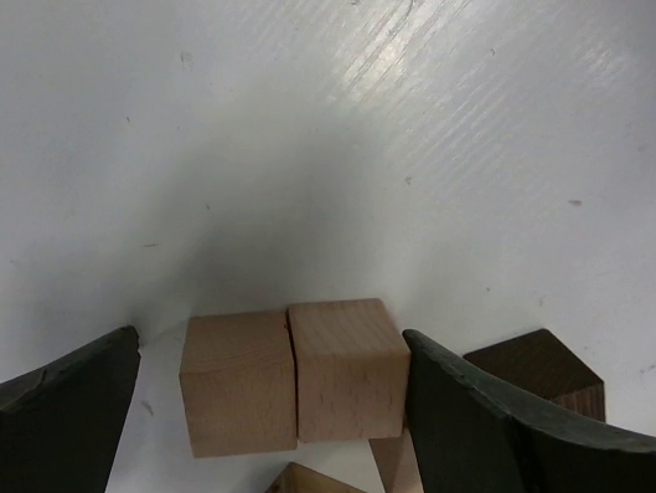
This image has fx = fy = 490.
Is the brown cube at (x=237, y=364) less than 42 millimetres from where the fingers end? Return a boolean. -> true
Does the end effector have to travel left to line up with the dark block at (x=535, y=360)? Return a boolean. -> false
